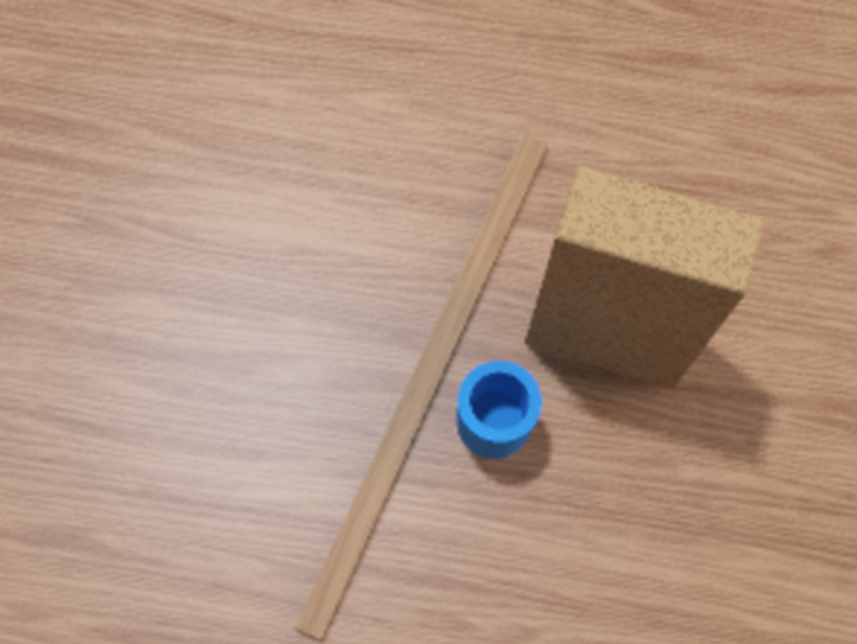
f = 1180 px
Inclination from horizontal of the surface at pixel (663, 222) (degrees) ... 0
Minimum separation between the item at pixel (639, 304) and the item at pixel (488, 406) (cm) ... 1.9
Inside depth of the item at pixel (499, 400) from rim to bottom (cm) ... 2.4
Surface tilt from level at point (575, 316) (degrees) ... 90
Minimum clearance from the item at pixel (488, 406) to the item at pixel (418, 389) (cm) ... 1.1
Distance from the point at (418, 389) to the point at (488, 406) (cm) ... 2.8
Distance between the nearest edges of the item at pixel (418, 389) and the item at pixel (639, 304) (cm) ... 2.1
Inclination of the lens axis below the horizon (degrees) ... 70
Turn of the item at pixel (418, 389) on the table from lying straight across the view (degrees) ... 66
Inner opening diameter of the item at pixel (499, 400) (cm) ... 2.1
